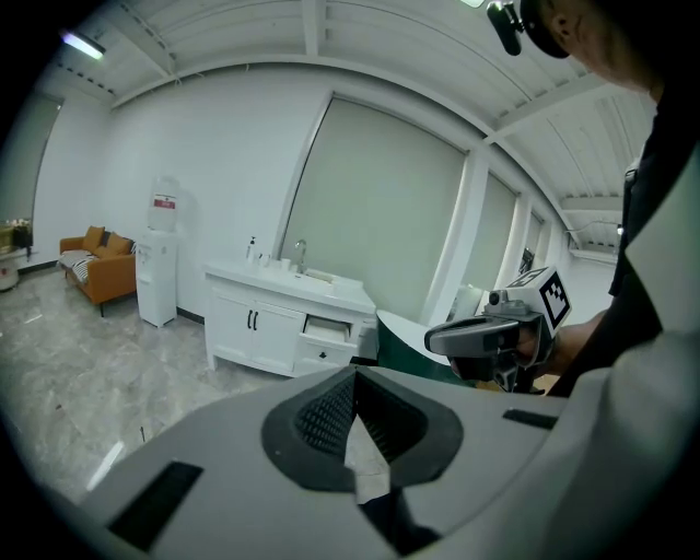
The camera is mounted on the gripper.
From where the picture was taken, the counter at (288, 278) is about 1.17m away.
Seen from the camera, the surface at (317, 413) lies at a depth of 0.06m.
Of the pair the surface at (313, 135) and the surface at (477, 300), the one farther out is the surface at (477, 300).
The Euclidean distance from the surface at (317, 413) to the counter at (288, 278) measures 1.20m.
